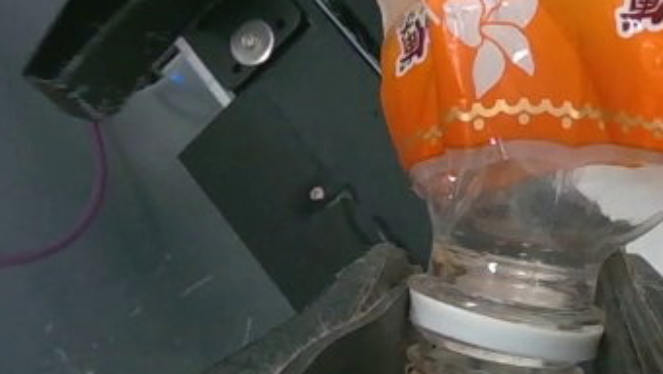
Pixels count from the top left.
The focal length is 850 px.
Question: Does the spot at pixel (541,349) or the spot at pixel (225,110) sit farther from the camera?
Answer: the spot at pixel (225,110)

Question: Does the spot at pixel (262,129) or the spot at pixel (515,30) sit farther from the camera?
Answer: the spot at pixel (262,129)

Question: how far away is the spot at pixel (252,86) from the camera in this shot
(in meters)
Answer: 0.560 meters

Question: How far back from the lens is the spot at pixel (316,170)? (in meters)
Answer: 0.533 meters

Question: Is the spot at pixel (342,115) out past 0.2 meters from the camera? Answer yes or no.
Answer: yes

